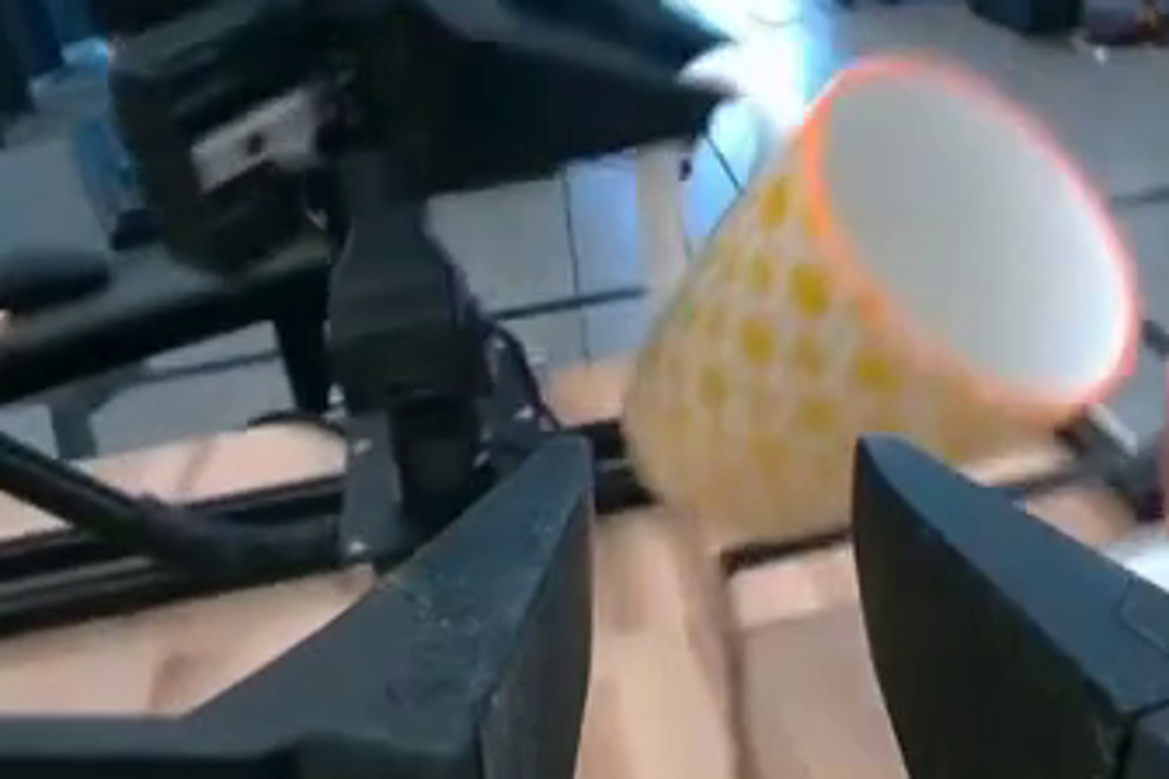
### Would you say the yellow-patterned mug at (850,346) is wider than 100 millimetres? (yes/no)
No.

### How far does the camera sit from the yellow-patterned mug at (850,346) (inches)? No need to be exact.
~9 inches.

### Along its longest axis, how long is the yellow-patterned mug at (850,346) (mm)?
~121 millimetres.

